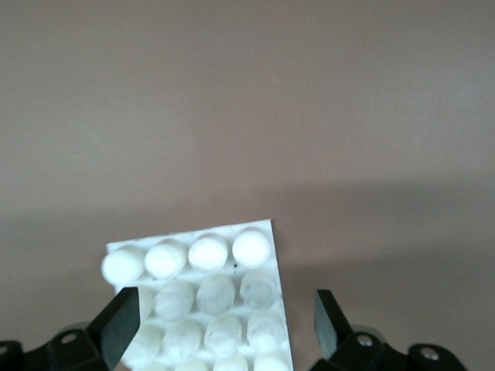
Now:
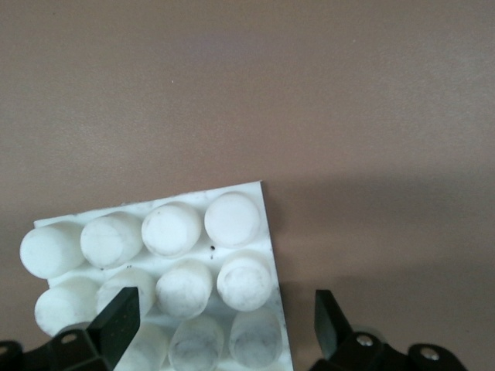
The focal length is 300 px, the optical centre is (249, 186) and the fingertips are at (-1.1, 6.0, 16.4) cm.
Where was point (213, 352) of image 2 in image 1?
[236, 340]
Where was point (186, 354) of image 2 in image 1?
[217, 341]
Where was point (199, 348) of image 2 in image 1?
[226, 336]
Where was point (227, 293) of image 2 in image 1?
[247, 299]
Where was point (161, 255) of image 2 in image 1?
[201, 272]
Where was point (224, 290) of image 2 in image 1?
[245, 296]
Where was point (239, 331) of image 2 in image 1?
[254, 325]
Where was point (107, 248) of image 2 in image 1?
[164, 266]
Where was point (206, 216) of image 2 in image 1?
[233, 245]
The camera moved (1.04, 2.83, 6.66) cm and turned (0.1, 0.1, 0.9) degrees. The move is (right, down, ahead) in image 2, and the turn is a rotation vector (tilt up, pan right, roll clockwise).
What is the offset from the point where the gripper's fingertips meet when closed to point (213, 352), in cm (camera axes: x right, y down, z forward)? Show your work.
In image 1: (236, 340)
Lens distortion: small
Without the rotation = (236, 340) rotated by (-0.1, -0.1, -0.9) degrees = (238, 341)
Parallax in x = 238 − 213 = 25 px
Pixels from centre = 238 − 249 = -11 px
Depth = (focal length × move right − pixels from centre × move ahead) / parallax = (300 × 1.04 − (-11) × 6.66) / 25 = (312 − (-73.26)) / 25 = 385.26 / 25 = 15.4 cm
Right of the camera = (x − centre x) × depth / focal length = (213 − 249) × 15.4 / 300 = -1.8 cm
Down from the camera = (y − centre y) × depth / focal length = (352 − 186) × 15.4 / 300 = 8.5 cm
Offset = (right, down, depth) − fingertips = (-1.8, 8.5, 15.4) − (-1.1, 6.0, 16.4) = (-0.7, 2.5, -1.0) cm
Between the fingers? no
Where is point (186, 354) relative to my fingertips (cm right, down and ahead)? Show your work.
In image 1: (217, 341)
Lens distortion: small
Without the rotation = (217, 341) rotated by (-0.1, -0.1, -0.9) degrees = (219, 342)
Parallax in x = 219 − 186 = 33 px
Pixels from centre = 219 − 249 = -30 px
Depth = (focal length × move right − pixels from centre × move ahead) / parallax = (300 × 1.04 − (-30) × 6.66) / 33 = (312 − (-199.8)) / 33 = 511.8 / 33 = 15.5 cm
Right of the camera = (x − centre x) × depth / focal length = (186 − 249) × 15.5 / 300 = -3.3 cm
Down from the camera = (y − centre y) × depth / focal length = (354 − 186) × 15.5 / 300 = 8.7 cm
Offset = (right, down, depth) − fingertips = (-3.3, 8.7, 15.5) − (-1.1, 6.0, 16.4) = (-2.2, 2.7, -0.9) cm
Between the fingers? no
